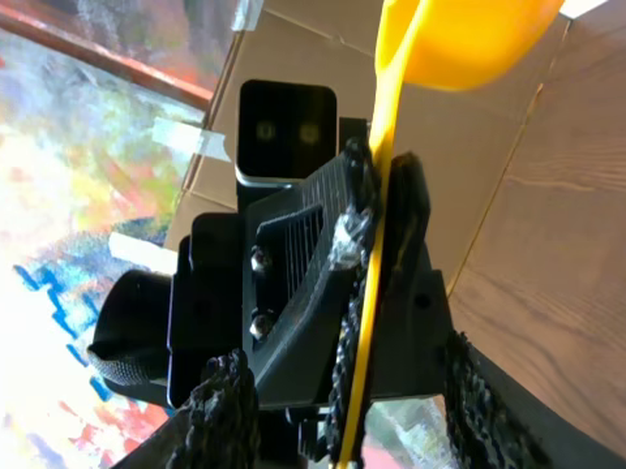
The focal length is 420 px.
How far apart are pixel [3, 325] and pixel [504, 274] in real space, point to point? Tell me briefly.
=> Best guess: 1.013m.
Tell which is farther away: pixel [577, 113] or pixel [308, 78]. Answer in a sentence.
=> I think pixel [308, 78].
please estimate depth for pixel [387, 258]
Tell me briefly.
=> Approximately 0.092m.
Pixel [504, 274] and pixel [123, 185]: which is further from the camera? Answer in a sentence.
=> Pixel [123, 185] sits farther back.
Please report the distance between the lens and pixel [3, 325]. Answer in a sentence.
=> The camera is 0.921m from pixel [3, 325].
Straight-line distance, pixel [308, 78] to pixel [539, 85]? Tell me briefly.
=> 0.468m or so.
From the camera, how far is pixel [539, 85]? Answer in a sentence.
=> Its depth is about 0.829m.
